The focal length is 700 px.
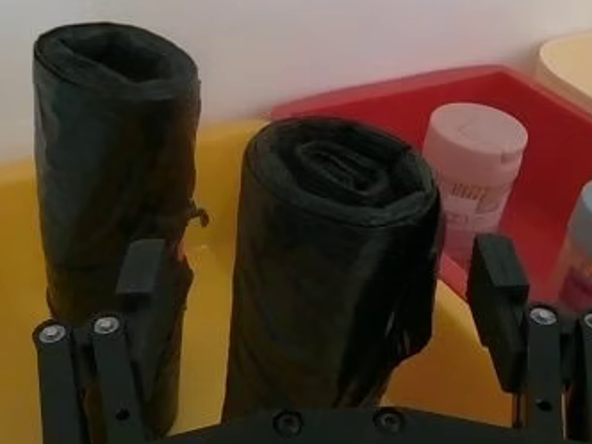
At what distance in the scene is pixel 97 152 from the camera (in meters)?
0.199

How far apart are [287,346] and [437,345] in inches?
4.85

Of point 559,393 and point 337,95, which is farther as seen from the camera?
point 337,95

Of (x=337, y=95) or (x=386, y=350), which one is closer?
(x=386, y=350)

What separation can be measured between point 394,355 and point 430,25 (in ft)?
0.974

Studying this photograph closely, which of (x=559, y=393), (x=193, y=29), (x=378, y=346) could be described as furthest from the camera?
(x=193, y=29)

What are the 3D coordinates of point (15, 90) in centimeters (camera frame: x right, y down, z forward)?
(-12.0, -5.7, 29.9)

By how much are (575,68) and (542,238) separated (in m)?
0.169

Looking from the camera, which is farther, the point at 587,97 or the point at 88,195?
the point at 587,97

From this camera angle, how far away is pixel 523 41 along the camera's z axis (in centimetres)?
48.6

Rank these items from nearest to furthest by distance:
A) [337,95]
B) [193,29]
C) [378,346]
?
[378,346], [193,29], [337,95]

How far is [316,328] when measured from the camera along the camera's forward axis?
0.170 m

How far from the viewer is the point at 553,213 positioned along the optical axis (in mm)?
445

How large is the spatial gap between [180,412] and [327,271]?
0.170m

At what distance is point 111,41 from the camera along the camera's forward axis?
21.7cm

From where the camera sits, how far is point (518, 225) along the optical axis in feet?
1.446

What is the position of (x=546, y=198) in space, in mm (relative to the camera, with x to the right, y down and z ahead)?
(161, -15, 448)

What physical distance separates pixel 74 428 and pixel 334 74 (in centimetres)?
30.2

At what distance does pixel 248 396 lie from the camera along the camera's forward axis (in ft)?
0.639

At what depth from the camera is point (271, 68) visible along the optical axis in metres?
0.374

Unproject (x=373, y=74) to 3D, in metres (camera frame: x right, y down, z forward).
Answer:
(0.047, -0.089, 0.419)

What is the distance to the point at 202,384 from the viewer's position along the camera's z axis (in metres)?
0.316

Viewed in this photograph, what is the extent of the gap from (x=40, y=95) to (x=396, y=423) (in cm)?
14.1
